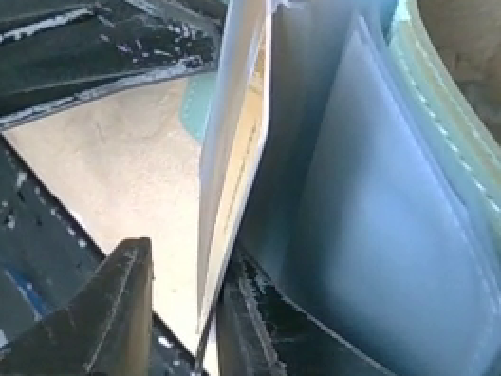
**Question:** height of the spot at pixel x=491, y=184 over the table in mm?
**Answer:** 47

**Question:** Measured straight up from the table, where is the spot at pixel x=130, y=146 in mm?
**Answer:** 0

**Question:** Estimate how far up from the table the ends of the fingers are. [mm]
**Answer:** 56

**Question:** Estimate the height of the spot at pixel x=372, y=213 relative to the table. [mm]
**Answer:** 47

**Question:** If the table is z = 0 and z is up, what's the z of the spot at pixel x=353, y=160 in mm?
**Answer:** 45

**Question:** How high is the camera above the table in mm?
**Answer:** 138

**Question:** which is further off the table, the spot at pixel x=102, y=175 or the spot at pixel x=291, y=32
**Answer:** spot at pixel x=291, y=32

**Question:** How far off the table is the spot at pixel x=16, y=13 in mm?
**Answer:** 50

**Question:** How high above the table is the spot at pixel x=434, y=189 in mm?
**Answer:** 48

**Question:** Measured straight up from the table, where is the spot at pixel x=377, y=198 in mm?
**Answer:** 47

